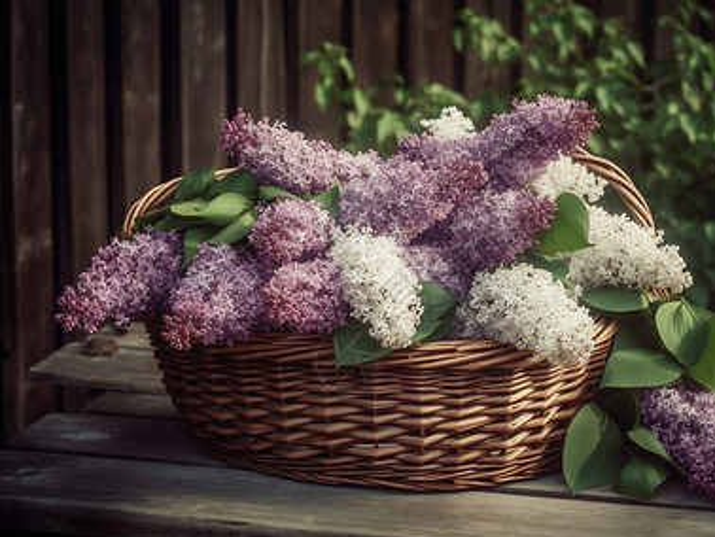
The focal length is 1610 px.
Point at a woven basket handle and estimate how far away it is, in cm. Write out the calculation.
Position in the image: (579, 155)
Edge pixels: (133, 205), (632, 186)
Apparent size = √((632 − 133)² + (205 − 186)²) = 499 px
True size ≈ 50.8 cm
Distance = focal length × true size / apparent size = 1610 × 50.8 / 499 = 163.9 cm
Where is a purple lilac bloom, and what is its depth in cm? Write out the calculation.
Position in the image: (288, 155)
Edge pixels: (220, 137), (371, 169)
Apparent size = √((371 − 220)² + (169 − 137)²) = 154 px
True size ≈ 15.1 cm
Distance = focal length × true size / apparent size = 1610 × 15.1 / 154 = 157.9 cm
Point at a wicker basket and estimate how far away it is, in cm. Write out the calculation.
Position in the image: (383, 399)
Edge pixels: (174, 403), (594, 388)
Apparent size = √((594 − 174)² + (403 − 388)²) = 420 px
True size ≈ 38.6 cm
Distance = focal length × true size / apparent size = 1610 × 38.6 / 420 = 148.0 cm
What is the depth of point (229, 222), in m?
1.53
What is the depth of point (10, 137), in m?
2.01
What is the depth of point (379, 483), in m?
1.50
